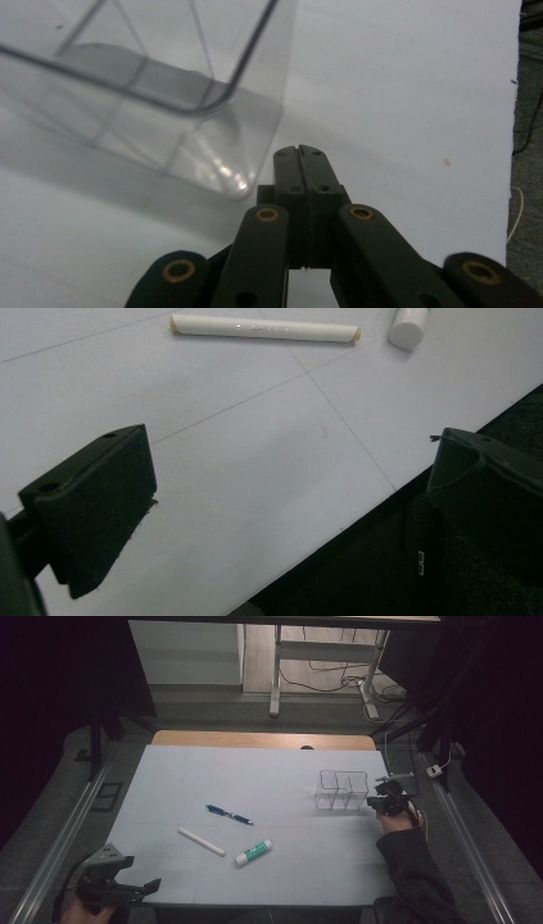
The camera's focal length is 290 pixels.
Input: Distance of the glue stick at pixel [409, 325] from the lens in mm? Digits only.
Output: 226
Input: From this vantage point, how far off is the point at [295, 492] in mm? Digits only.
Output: 182
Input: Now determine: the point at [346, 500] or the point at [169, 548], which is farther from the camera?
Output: point at [346, 500]
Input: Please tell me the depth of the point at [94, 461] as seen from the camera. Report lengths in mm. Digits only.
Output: 66
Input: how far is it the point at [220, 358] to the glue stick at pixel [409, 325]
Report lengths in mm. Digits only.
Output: 150
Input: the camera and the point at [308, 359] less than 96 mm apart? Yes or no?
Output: no
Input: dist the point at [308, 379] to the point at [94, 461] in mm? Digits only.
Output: 177
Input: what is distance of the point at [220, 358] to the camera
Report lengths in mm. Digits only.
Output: 210
